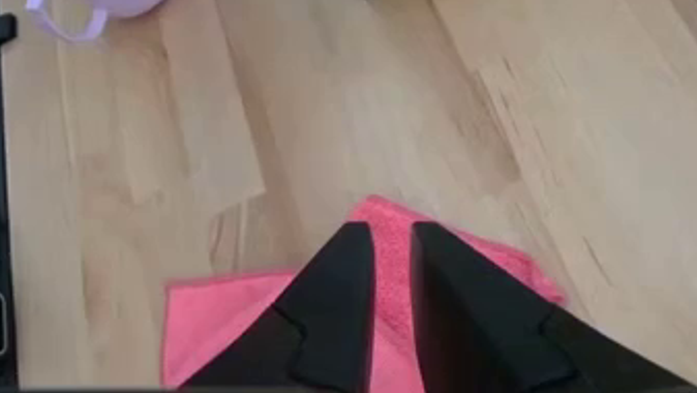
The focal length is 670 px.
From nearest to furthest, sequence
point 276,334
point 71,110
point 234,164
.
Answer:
point 276,334, point 234,164, point 71,110

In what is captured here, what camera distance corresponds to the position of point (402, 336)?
33.7 cm

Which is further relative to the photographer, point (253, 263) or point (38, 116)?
point (38, 116)

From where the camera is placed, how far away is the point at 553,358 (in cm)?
6.6

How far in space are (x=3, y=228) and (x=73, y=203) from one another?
2.43 inches

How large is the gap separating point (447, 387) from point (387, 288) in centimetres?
26.2

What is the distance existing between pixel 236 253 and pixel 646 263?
22.2 cm

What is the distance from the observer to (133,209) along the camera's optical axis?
442mm

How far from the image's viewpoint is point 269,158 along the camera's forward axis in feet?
1.368

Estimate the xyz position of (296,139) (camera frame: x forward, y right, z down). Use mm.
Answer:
(415, -32, -36)

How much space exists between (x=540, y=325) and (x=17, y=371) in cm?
43.7

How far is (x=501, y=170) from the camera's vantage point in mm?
363

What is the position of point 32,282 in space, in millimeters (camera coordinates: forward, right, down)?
(451, -212, 57)

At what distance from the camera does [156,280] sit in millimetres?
418

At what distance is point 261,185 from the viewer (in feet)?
1.356

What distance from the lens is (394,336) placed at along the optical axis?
1.102 ft

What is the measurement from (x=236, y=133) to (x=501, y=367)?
37.8cm

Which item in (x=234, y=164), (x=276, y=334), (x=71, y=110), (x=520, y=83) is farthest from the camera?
(x=71, y=110)

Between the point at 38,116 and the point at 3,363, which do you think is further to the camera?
the point at 38,116

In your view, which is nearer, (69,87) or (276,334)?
(276,334)

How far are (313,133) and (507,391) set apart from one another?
0.350 meters

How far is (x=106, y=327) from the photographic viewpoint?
419 mm

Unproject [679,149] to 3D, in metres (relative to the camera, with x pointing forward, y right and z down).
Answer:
(0.335, 0.164, -0.023)
